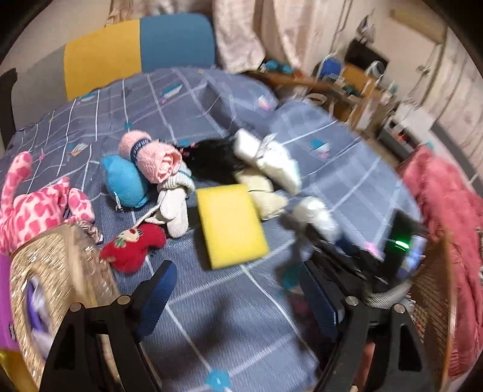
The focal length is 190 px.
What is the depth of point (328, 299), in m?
0.071
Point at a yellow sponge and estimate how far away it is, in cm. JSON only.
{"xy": [232, 228], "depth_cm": 21.5}
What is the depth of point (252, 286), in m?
0.209
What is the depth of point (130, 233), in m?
0.176
